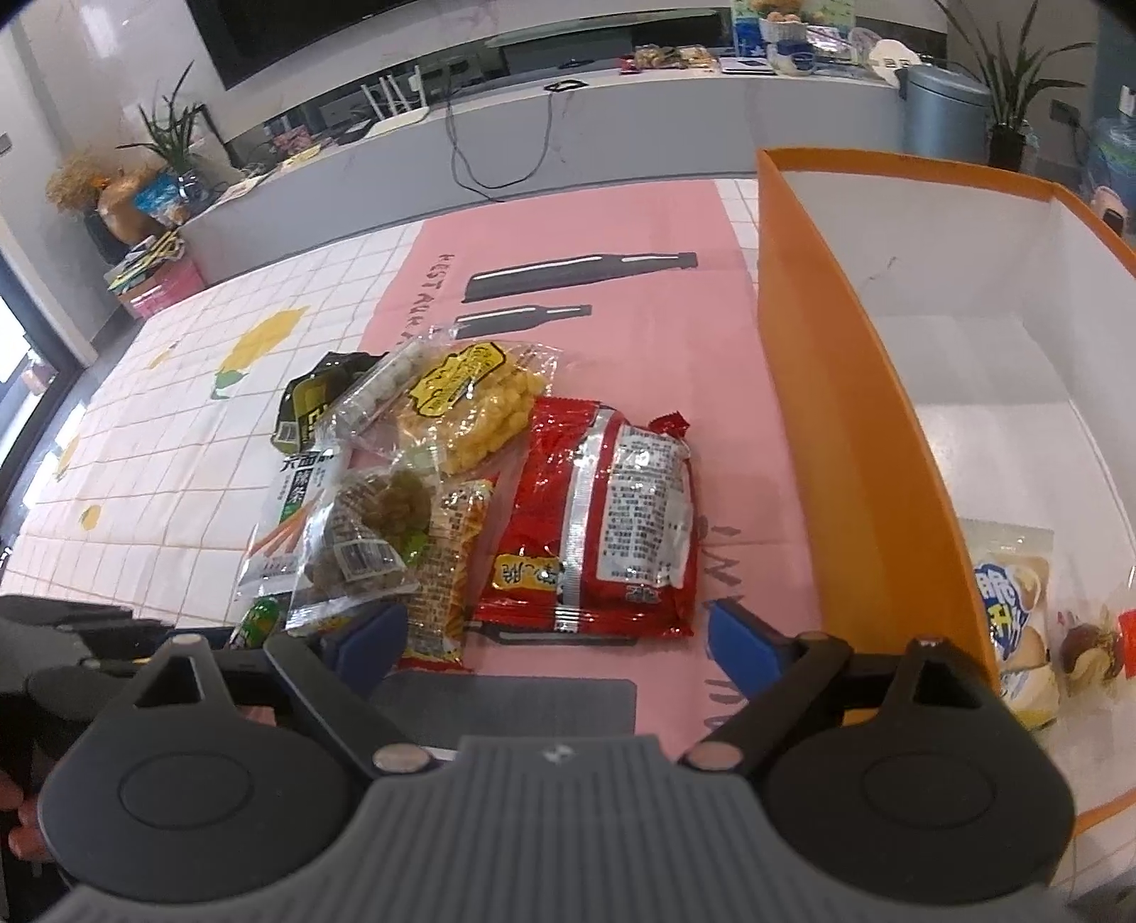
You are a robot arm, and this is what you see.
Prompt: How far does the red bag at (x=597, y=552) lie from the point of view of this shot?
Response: 8.4in

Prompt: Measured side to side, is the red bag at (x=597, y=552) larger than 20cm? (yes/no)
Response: no

